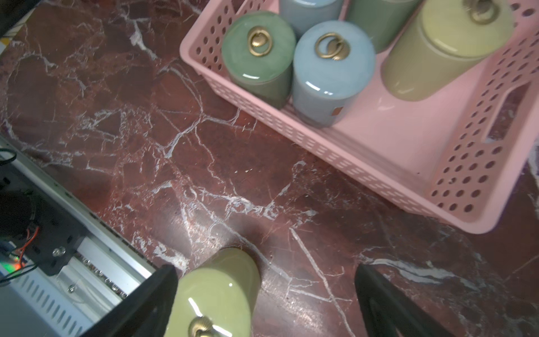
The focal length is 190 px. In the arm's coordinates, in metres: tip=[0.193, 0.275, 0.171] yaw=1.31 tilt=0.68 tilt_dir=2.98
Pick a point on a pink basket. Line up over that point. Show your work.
Pink basket: at (427, 152)
Spot straight below the gripper: (275, 234)
Error right in the image ≈ 0.200 m
Error up in the image ≈ 0.099 m
Image right, in the arm's axes = (cos(yaw), sin(yaw)) = (cos(1.31), sin(1.31)) = (0.258, 0.966)
Image up, in the arm's axes = (-sin(yaw), cos(yaw)) = (-0.966, 0.258)
Move = error right * image right + error up * image up = 0.200 * (0.258, 0.966) + 0.099 * (-0.966, 0.258) = (-0.044, 0.219) m
Target = tip + move = (0.193, 0.275) + (-0.044, 0.219) = (0.149, 0.494) m
Length of the move = sqrt((-0.044)^2 + 0.219^2) = 0.223 m
Lined up already (within 0.02 m)? 0.223 >= 0.02, so no
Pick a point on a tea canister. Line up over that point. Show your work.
Tea canister: at (259, 41)
Spot straight below the gripper: (275, 234)
Error right in the image ≈ -0.012 m
Error up in the image ≈ 0.182 m
Image right, in the arm's axes = (cos(yaw), sin(yaw)) = (cos(1.31), sin(1.31)) = (0.258, 0.966)
Image up, in the arm's axes = (-sin(yaw), cos(yaw)) = (-0.966, 0.258)
Move = error right * image right + error up * image up = -0.012 * (0.258, 0.966) + 0.182 * (-0.966, 0.258) = (-0.179, 0.035) m
Target = tip + move = (0.193, 0.275) + (-0.179, 0.035) = (0.014, 0.310) m
Length of the move = sqrt((-0.179)^2 + 0.035^2) = 0.182 m
Lined up already (within 0.02 m)? 0.182 >= 0.02, so no
